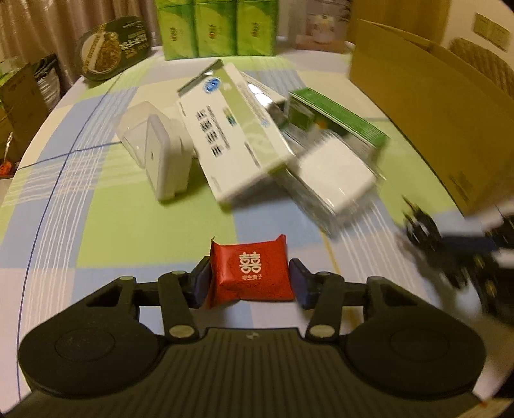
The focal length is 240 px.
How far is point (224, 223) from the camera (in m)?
0.199
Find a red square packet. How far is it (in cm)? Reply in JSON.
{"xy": [249, 272], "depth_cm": 14.6}
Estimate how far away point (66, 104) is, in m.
0.354
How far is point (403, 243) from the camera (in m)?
0.185
